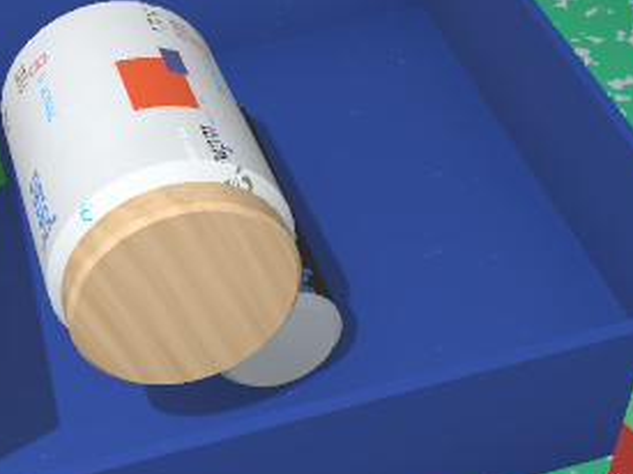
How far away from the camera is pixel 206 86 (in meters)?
0.447

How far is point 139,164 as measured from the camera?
39.9 centimetres

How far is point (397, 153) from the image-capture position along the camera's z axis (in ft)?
1.983

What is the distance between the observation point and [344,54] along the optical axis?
66.0 centimetres

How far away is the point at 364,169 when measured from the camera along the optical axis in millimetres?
597

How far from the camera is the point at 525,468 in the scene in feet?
1.542

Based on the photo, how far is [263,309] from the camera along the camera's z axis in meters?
0.428

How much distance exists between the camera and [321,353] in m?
0.494

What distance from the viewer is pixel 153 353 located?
0.424 metres
